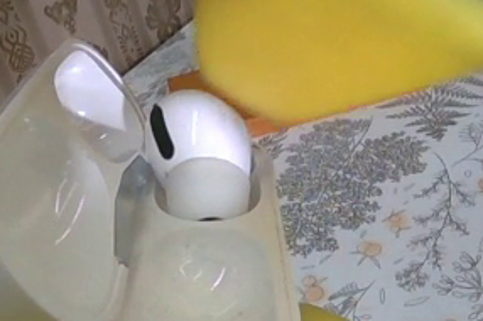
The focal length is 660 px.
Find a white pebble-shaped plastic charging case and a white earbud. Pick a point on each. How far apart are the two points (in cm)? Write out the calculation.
White pebble-shaped plastic charging case: at (53, 240), depth: about 6.5 cm
White earbud: at (198, 154), depth: about 9.2 cm
Difference across the image: about 1.6 cm
Depth difference = 9.2 - 6.5 = 2.7 cm
Total distance = sqrt(difference across the image^2 + depth difference^2) = sqrt(1.6^2 + 2.7^2) = 3.1 cm
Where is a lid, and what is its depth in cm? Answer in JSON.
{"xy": [19, 222], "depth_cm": 6.2}
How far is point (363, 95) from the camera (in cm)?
6.9
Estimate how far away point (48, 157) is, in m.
0.08
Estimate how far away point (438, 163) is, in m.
0.45
